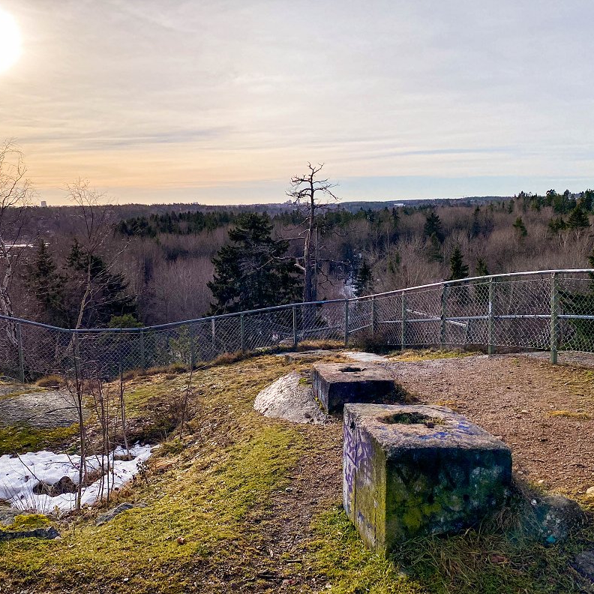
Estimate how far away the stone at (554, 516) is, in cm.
272.7
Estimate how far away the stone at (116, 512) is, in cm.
378.3
